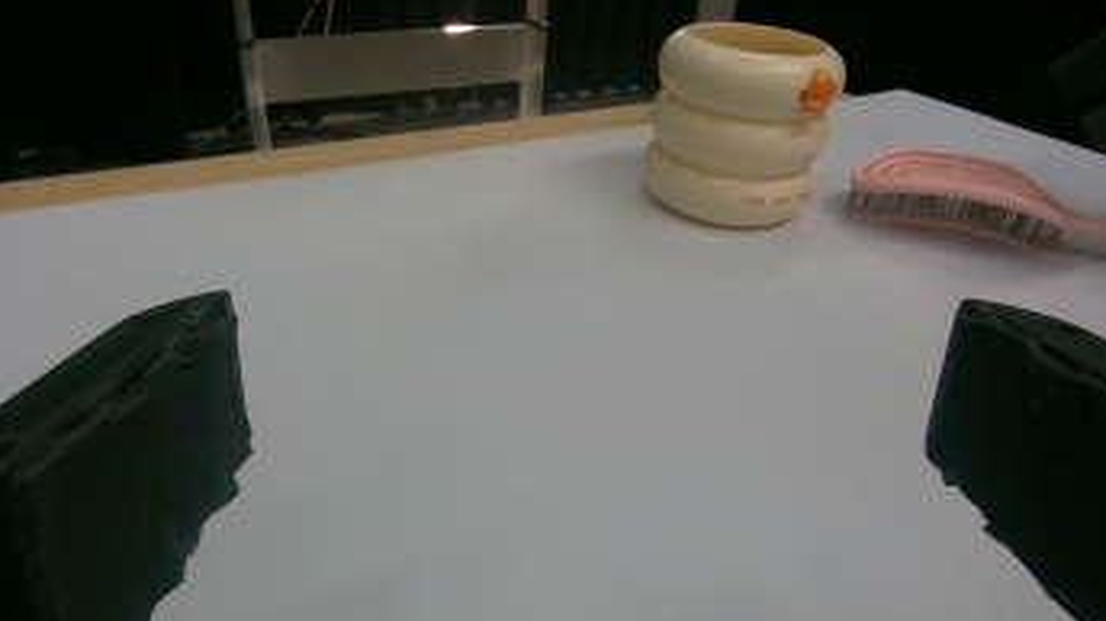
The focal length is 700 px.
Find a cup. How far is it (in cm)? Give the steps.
Location: (750, 75)
Edge pixels: (651, 110), (825, 138)
Apparent size = sqrt((825 - 651)^2 + (138 - 110)^2) = 176 px
Real size ≈ 9.9 cm
Depth = focal length * real size / apparent size = 700 * 9.9 / 176 = 39.4 cm
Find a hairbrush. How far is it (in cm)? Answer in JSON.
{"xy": [943, 191], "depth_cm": 40.3}
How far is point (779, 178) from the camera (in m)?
0.398
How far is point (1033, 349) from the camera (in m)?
0.076
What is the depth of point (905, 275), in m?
0.381
